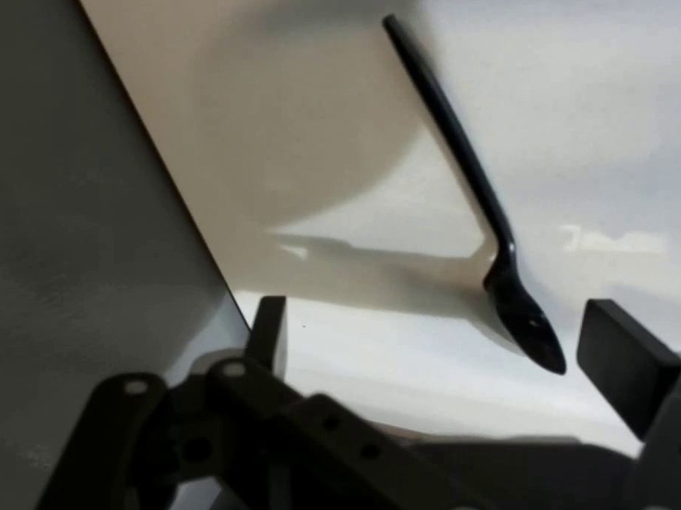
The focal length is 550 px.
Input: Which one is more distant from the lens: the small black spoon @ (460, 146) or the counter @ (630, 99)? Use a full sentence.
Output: For the small black spoon @ (460, 146) versus the counter @ (630, 99), the deeper object is the small black spoon.
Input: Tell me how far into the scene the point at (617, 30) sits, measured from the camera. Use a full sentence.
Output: From the lens, the point at (617, 30) is about 13.8 cm away.
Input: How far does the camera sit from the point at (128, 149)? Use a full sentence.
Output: The distance between the lens and the point at (128, 149) is 22.9 cm.
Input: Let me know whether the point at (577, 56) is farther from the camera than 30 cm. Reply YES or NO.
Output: NO
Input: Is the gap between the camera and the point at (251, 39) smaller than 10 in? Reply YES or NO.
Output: YES
